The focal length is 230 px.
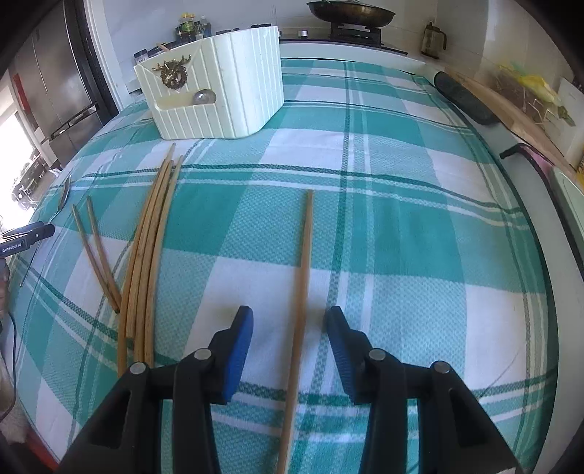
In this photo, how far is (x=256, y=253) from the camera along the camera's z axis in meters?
0.149

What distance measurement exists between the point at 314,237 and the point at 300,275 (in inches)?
1.17

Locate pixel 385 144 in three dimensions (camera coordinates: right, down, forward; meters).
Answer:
(0.106, -0.119, 0.209)

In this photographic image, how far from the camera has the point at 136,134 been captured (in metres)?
0.287

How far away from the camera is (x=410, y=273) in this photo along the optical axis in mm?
133

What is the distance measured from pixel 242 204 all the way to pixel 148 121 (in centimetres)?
34.6

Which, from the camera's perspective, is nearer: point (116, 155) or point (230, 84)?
point (230, 84)

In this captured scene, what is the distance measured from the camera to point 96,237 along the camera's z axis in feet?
0.544

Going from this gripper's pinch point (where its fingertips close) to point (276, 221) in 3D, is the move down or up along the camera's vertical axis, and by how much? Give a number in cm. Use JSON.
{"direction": "up", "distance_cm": 5.9}

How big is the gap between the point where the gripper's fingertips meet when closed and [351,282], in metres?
0.043

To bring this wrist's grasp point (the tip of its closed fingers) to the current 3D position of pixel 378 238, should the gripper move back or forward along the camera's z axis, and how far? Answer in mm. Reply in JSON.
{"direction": "forward", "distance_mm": 20}

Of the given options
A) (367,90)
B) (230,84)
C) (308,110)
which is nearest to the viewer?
(230,84)

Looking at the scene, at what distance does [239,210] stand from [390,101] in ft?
1.045

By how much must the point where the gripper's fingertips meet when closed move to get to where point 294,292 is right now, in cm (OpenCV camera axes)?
(0.3, -1.2, 0.5)

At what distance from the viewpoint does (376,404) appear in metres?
0.053

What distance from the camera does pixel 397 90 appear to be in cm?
31.6

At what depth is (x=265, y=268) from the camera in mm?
143

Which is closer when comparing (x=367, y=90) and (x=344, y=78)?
(x=367, y=90)

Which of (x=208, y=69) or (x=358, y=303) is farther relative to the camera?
(x=208, y=69)

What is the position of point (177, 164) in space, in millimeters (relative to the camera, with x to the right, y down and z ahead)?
(-119, -94, 207)

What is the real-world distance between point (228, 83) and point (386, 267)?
0.215 meters

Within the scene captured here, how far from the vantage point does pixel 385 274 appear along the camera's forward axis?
0.135 m

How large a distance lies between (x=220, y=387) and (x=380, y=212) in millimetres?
155

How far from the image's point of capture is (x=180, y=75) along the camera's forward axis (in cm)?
15.7

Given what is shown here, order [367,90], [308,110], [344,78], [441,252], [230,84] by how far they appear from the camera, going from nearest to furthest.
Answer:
[441,252] → [230,84] → [308,110] → [367,90] → [344,78]

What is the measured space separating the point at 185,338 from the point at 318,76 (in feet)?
1.615

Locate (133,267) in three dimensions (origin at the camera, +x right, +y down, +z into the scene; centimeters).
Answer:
(-11.8, 1.2, 14.1)
